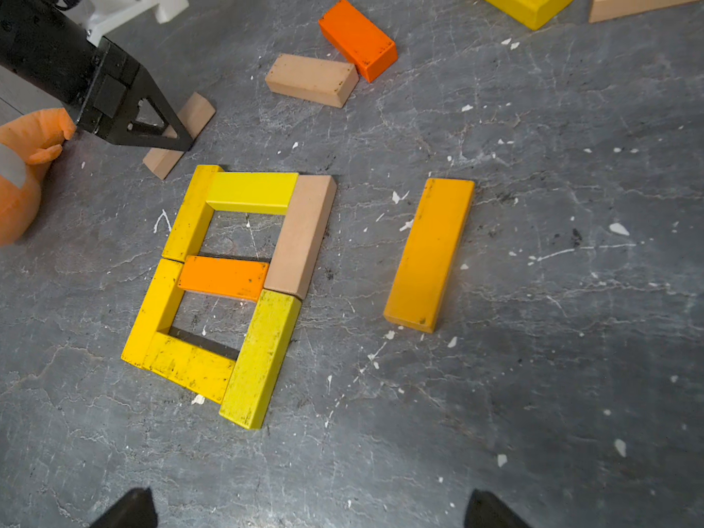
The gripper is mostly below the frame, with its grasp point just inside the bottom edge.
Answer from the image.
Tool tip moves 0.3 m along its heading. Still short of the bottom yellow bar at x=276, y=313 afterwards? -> No
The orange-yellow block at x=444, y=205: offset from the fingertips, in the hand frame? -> 0.079 m to the right, 0.044 m up and 0.159 m forward, gripper frame.
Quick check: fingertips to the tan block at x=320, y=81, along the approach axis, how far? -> Around 0.284 m to go.
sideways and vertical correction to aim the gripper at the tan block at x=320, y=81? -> 0.002 m to the right and 0.118 m up in the end effector's frame.
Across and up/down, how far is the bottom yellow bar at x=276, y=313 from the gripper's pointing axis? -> The in-plane displacement from the gripper axis to the bottom yellow bar at x=276, y=313 amounts to 0.030 m to the left and 0.026 m down.
